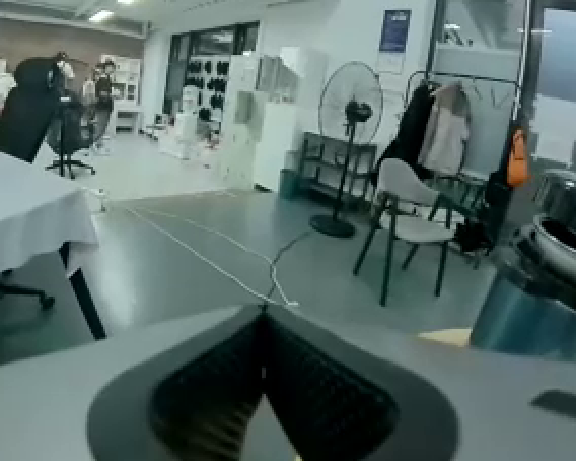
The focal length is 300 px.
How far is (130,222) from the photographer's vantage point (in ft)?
7.05

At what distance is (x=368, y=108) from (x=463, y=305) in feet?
5.23

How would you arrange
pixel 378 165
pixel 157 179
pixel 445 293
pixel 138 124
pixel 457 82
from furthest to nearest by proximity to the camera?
pixel 138 124
pixel 157 179
pixel 378 165
pixel 457 82
pixel 445 293

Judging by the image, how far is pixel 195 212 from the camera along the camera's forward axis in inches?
100.98

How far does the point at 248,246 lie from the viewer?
216.9 centimetres

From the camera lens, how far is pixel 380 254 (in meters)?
2.40

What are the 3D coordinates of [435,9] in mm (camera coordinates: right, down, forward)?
(1561, -2146, 2443)

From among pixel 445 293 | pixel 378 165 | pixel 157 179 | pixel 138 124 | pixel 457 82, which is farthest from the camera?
pixel 138 124

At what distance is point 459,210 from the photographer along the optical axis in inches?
111.52

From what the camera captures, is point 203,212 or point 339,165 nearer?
point 203,212

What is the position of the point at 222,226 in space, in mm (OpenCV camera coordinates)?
(-517, -24, 2394)

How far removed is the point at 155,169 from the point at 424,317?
381.8cm

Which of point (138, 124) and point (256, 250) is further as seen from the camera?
point (138, 124)

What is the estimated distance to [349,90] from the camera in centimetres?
264.2

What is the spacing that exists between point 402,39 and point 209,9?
10.986ft

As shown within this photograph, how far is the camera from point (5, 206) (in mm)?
499

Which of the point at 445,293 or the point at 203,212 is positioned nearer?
the point at 445,293

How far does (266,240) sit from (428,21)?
8.537 ft

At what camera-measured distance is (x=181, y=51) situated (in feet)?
14.76

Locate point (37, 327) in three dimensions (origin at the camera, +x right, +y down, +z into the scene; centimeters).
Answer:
(-101.6, 45.9, 105.9)

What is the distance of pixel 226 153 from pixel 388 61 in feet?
7.71

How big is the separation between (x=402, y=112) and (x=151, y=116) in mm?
4367

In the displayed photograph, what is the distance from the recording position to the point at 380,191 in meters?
1.80
